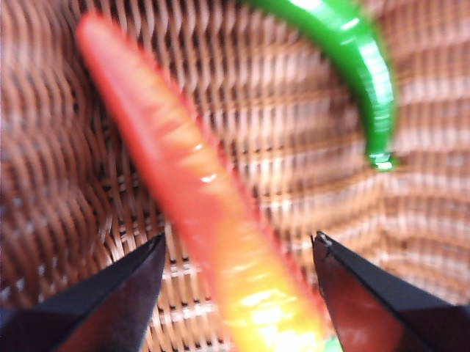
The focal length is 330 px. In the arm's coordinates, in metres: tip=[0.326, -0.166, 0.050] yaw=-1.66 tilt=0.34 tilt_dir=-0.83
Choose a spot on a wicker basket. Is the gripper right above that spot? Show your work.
Wicker basket: pixel (78, 209)
Going straight down, the gripper lands at: (243, 256)
Error right in the image ≈ -0.058 m
Error up in the image ≈ 0.018 m
Image right, in the arm's axes = (cos(yaw), sin(yaw)) = (cos(-1.66), sin(-1.66)) = (-0.089, -0.996)
Image up, in the arm's axes = (-sin(yaw), cos(yaw)) = (0.996, -0.089)
Move = error right × image right + error up × image up = -0.058 × (-0.089, -0.996) + 0.018 × (0.996, -0.089) = (0.023, 0.056) m
Target = tip + move = (0.326, -0.166) + (0.023, 0.056) = (0.349, -0.110) m
Length of the move = √(0.023² + 0.056²) = 0.061 m
Lined up (within 0.02 m)? 0.061 ≥ 0.02, so no
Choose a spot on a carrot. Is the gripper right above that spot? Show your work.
Carrot: pixel (272, 312)
Going straight down, the gripper lands at: (243, 256)
Error right in the image ≈ 0.009 m
Error up in the image ≈ -0.020 m
Image right, in the arm's axes = (cos(yaw), sin(yaw)) = (cos(-1.66), sin(-1.66)) = (-0.089, -0.996)
Image up, in the arm's axes = (-sin(yaw), cos(yaw)) = (0.996, -0.089)
Move = error right × image right + error up × image up = 0.009 × (-0.089, -0.996) + (-0.020) × (0.996, -0.089) = (-0.021, -0.007) m
Target = tip + move = (0.326, -0.166) + (-0.021, -0.007) = (0.305, -0.173) m
Length of the move = √((-0.021)² + (-0.007)²) = 0.022 m
Lined up (within 0.02 m)? 0.022 ≥ 0.02, so no
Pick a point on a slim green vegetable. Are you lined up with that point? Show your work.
Slim green vegetable: pixel (333, 23)
Going straight down, the gripper lands at: (243, 256)
Error right in the image ≈ 0.036 m
Error up in the image ≈ 0.087 m
Image right, in the arm's axes = (cos(yaw), sin(yaw)) = (cos(-1.66), sin(-1.66)) = (-0.089, -0.996)
Image up, in the arm's axes = (-sin(yaw), cos(yaw)) = (0.996, -0.089)
Move = error right × image right + error up × image up = 0.036 × (-0.089, -0.996) + 0.087 × (0.996, -0.089) = (0.083, -0.044) m
Target = tip + move = (0.326, -0.166) + (0.083, -0.044) = (0.409, -0.210) m
Length of the move = √(0.083² + (-0.044)²) = 0.094 m
Lined up (within 0.02 m)? 0.094 ≥ 0.02, so no
